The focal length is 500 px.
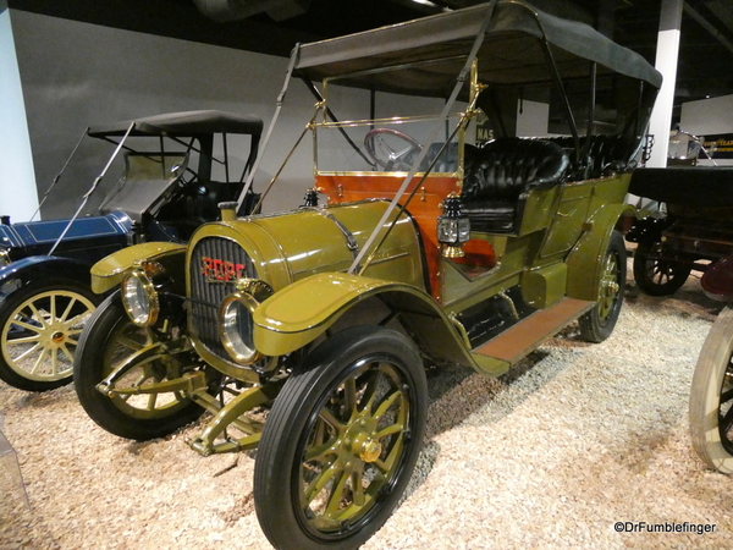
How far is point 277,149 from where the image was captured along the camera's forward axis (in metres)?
6.98

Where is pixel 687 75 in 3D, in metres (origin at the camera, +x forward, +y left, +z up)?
(13.82, -8.93, 5.56)

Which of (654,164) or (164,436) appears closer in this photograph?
(164,436)

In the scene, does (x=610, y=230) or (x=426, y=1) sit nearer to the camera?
(x=610, y=230)

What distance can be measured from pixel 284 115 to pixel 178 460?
18.0 ft

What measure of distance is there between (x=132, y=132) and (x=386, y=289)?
3.68 metres

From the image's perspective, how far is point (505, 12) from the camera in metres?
2.22

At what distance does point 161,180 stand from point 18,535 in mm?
3362

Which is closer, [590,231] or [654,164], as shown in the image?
[590,231]

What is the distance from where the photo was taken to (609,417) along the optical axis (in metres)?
2.87

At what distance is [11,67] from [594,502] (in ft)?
20.3

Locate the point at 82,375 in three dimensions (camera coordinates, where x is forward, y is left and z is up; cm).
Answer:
(235, 134, -48)

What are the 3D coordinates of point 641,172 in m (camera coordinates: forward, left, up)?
(4.53, -2.51, 0.93)

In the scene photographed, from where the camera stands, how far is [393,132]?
2.92 m

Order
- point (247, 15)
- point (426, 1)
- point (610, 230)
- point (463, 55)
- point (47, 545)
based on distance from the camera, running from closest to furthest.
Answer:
point (47, 545)
point (463, 55)
point (610, 230)
point (247, 15)
point (426, 1)

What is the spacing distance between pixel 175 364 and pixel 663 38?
7407mm

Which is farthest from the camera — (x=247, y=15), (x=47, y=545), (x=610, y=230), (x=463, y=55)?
(x=247, y=15)

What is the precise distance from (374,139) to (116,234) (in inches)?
98.6

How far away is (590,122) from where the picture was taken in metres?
3.25

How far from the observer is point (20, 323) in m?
3.26

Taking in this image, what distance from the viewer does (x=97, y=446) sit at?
2.64 m

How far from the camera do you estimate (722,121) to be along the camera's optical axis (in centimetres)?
1212

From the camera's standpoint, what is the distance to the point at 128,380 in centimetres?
340
